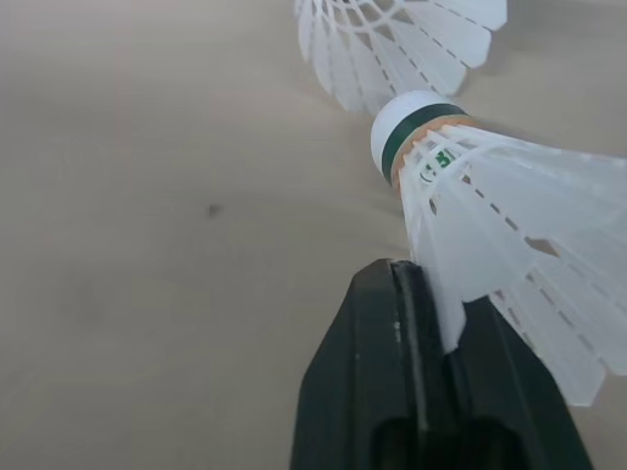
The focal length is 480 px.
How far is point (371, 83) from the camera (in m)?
0.14
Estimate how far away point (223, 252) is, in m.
0.11
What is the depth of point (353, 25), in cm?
14.4
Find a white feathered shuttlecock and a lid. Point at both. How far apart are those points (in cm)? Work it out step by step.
White feathered shuttlecock: at (399, 10), depth ~ 14.6 cm
Lid: at (416, 108), depth ~ 11.8 cm
Difference across the image ~ 3.7 cm
Depth difference = 14.6 - 11.8 = 2.8 cm
Total distance = sqrt(difference across the image**2 + depth difference**2) = sqrt(3.7**2 + 2.8**2) = 4.6 cm
